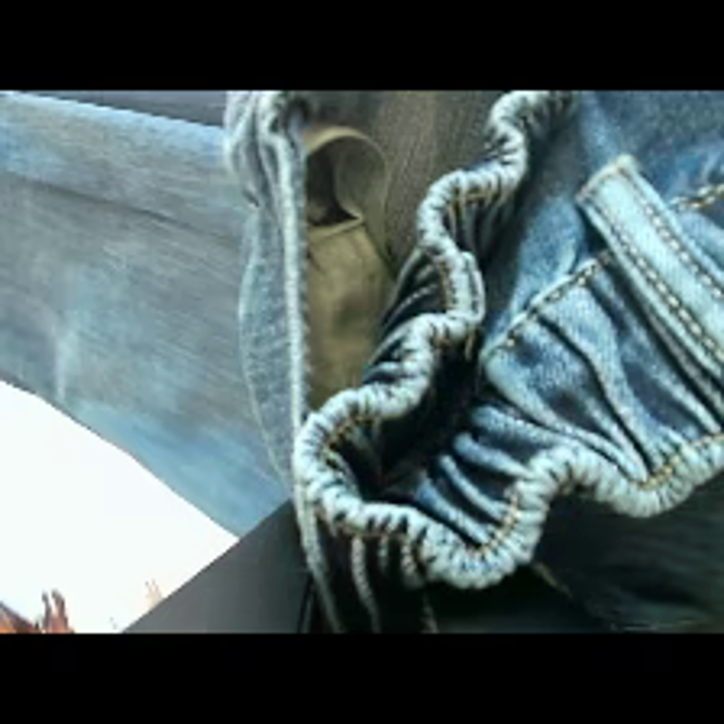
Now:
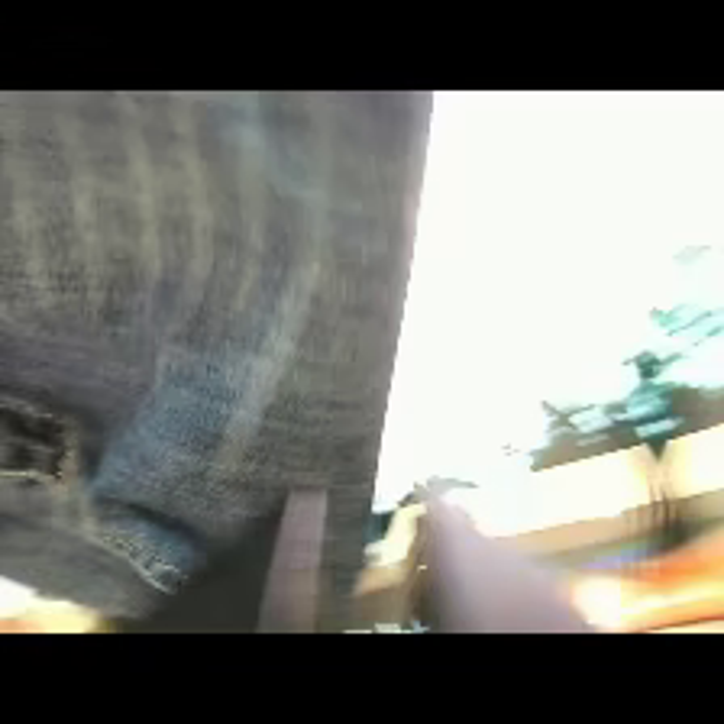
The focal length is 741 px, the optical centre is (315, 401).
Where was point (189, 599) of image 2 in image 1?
on the gripper
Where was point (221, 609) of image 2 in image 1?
on the gripper
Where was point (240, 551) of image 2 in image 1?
on the gripper
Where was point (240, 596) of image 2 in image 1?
on the gripper
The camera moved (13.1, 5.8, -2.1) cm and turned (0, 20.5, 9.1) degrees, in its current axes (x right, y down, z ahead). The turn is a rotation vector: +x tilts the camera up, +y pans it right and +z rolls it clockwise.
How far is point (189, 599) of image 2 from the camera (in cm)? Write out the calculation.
In image 1: it moves with the camera, so can't triangulate
Depth ~ 11.3 cm
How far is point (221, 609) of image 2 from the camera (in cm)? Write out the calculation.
In image 1: it moves with the camera, so can't triangulate
Depth ~ 10.8 cm
